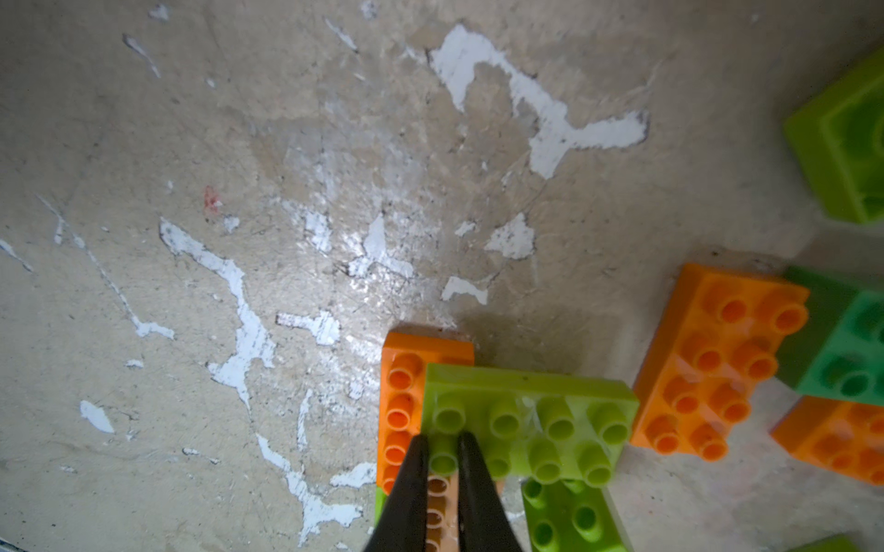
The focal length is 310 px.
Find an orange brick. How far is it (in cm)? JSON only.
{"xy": [732, 315], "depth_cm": 9.2}
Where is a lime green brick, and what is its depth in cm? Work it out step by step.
Position in the image: (550, 424)
Opposite edges: (525, 475), (533, 373)
Apparent size = sqrt((533 - 525)^2 + (475 - 373)^2) = 102 px
True size ≈ 3.1 cm
Depth = focal length * true size / apparent size = 310 * 3.1 / 102 = 9.4 cm
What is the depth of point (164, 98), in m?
0.091
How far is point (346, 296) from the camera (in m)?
0.110
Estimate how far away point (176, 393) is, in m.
0.129
